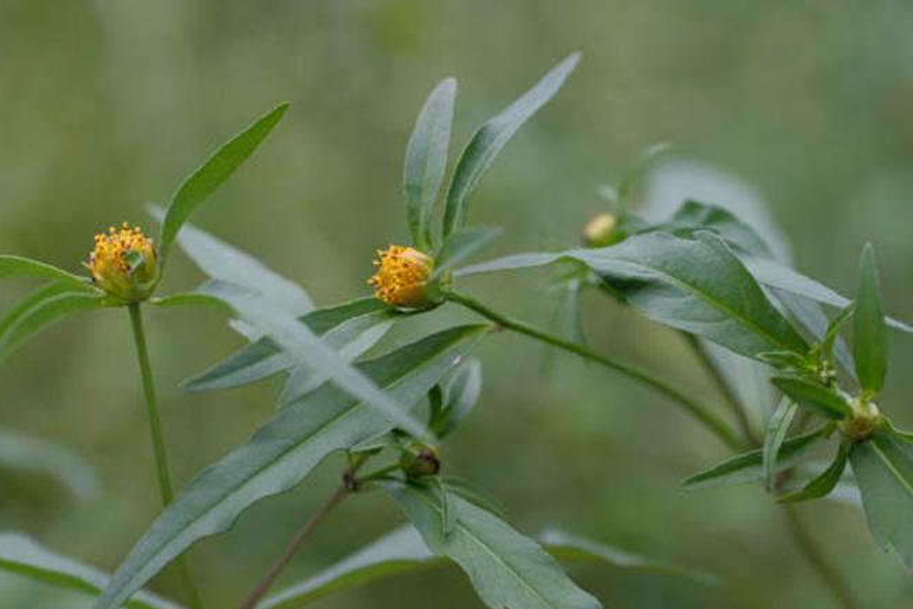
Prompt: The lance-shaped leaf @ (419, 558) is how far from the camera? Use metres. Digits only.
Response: 0.387

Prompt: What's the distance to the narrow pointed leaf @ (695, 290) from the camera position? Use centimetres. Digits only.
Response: 33.8

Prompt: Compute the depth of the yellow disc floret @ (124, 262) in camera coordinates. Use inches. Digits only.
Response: 13.7

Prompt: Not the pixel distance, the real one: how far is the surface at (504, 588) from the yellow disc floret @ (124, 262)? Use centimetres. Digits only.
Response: 8.5

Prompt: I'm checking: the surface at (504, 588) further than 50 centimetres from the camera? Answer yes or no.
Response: no

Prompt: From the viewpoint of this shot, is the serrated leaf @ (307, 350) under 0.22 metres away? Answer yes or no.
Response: no

